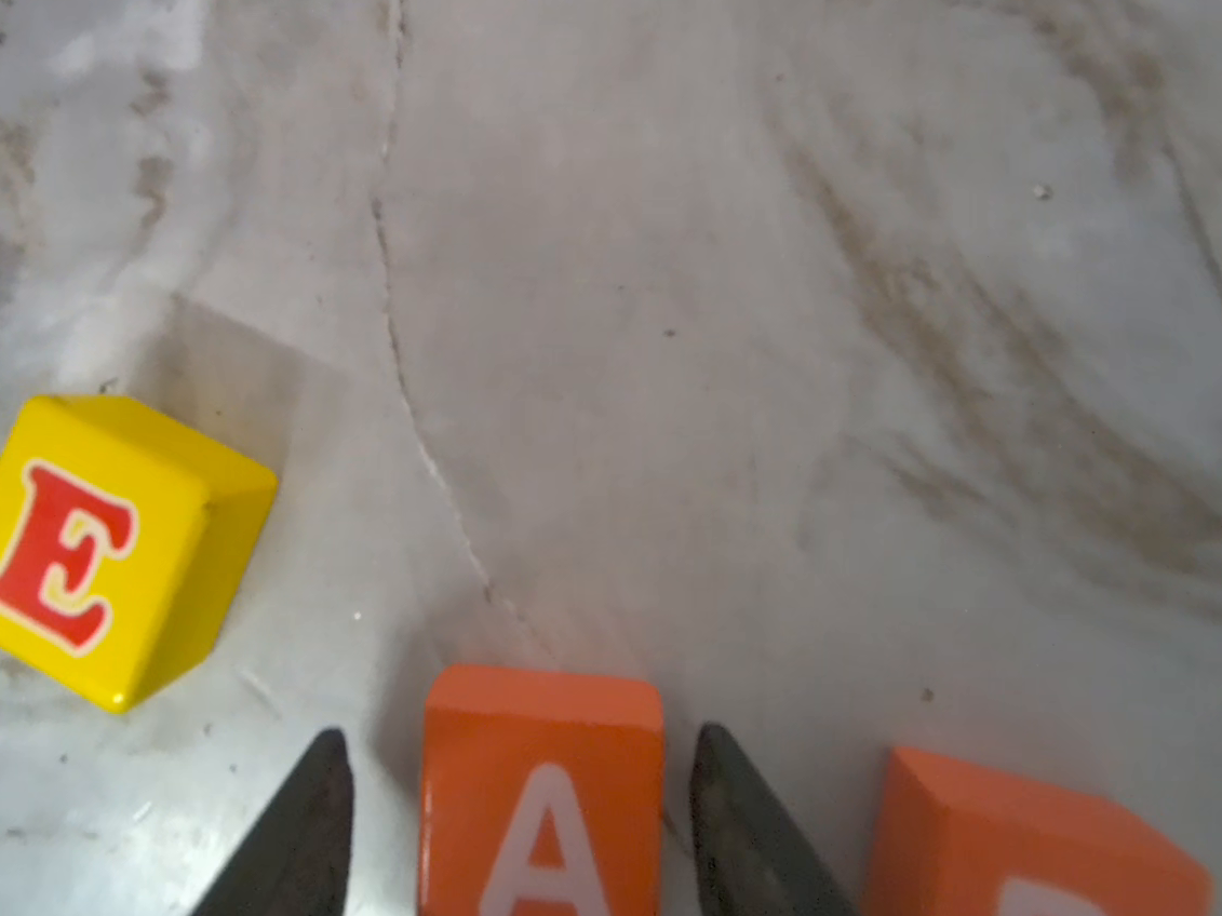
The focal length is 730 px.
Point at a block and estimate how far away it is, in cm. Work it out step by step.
Pixel: (541, 746)
Opposite edges: (421, 828), (660, 836)
Span in pixels = sqrt((660 - 421)**2 + (836 - 828)**2) = 239 px
Real span ~ 2.9 cm
Distance from the camera = focal length * real span / span in pixels = 730 * 2.9 / 239 = 8.9 cm
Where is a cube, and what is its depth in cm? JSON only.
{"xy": [123, 512], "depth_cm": 8.9}
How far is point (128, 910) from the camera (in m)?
0.105
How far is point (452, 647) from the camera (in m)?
0.103
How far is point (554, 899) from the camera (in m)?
0.085
